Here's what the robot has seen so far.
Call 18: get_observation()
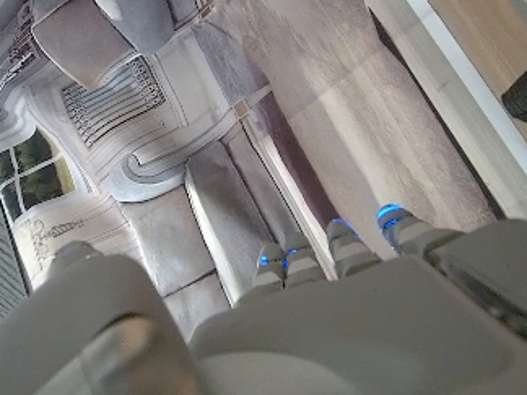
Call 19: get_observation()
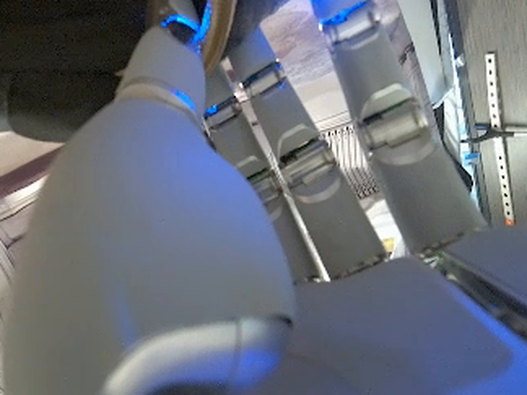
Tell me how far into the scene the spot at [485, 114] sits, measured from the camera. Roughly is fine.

Around 77 inches.

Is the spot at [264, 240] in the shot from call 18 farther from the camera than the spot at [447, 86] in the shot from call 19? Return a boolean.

False

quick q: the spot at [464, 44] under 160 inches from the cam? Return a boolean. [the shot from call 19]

True

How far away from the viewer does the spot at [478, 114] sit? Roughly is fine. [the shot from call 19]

Around 78 inches.

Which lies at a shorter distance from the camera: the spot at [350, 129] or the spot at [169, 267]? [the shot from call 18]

The spot at [350, 129].

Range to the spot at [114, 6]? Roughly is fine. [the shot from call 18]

Around 25 inches.

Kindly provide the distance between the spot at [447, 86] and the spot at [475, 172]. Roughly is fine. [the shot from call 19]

Around 18 inches.

